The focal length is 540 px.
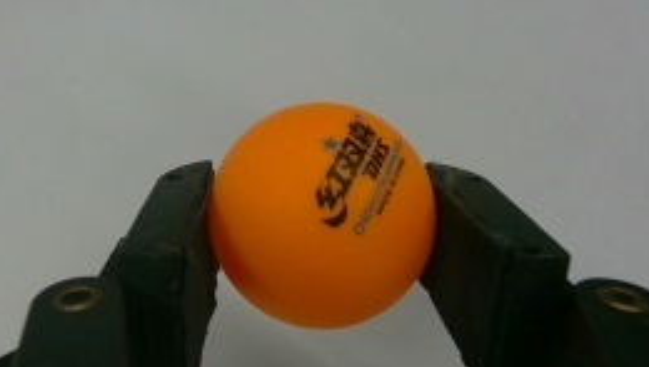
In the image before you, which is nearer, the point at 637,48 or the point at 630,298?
the point at 630,298

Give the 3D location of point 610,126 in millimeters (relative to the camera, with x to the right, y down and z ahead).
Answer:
(101, -21, 202)

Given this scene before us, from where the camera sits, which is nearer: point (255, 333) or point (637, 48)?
point (255, 333)

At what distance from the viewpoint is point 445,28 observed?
0.711 ft

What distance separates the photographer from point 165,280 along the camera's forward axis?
67 mm

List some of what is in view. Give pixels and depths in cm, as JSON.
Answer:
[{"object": "orange ping-pong ball", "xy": [320, 215], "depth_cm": 7.7}]

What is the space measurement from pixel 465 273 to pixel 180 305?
41 millimetres

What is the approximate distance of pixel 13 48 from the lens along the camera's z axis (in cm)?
18.9

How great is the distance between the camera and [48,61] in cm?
18.8

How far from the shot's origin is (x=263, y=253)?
0.079 metres

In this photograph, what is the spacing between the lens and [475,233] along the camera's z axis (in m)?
0.079

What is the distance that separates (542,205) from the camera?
183 mm

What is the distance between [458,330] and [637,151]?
0.147m

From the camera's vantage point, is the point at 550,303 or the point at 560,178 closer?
the point at 550,303

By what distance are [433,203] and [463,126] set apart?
11.2 centimetres

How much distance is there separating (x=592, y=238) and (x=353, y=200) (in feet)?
0.425

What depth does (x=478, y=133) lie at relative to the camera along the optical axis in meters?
0.194

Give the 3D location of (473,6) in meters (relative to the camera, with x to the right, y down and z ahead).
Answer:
(0.059, -0.072, 0.224)
